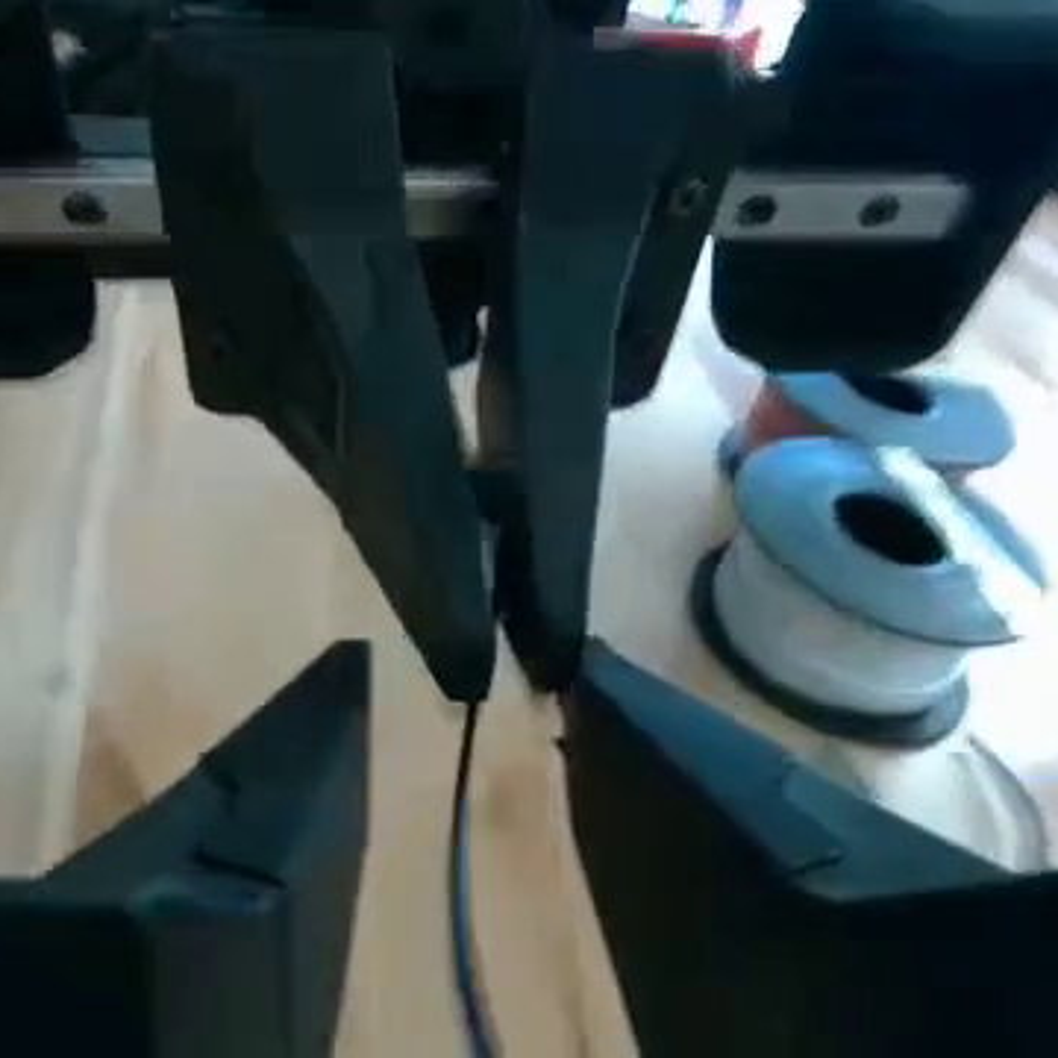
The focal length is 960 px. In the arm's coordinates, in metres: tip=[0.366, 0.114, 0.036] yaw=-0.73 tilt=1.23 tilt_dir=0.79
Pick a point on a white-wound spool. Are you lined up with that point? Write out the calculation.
White-wound spool: at (865, 671)
Where the gripper would land if lowered straight down: (490, 692)
Error right in the image ≈ 0.092 m
Error up in the image ≈ 0.057 m
Image right, in the arm's axes = (cos(yaw), sin(yaw)) = (cos(-0.73), sin(-0.73)) = (0.745, -0.667)
Image up, in the arm's axes = (-sin(yaw), cos(yaw)) = (0.667, 0.745)
Move = error right × image right + error up × image up = 0.092 × (0.745, -0.667) + 0.057 × (0.667, 0.745) = (0.107, -0.019) m
Target = tip + move = (0.366, 0.114) + (0.107, -0.019) = (0.473, 0.095) m
Length of the move = √(0.107² + (-0.019)²) = 0.109 m
Lined up (within 0.02 m)? 0.109 ≥ 0.02, so no
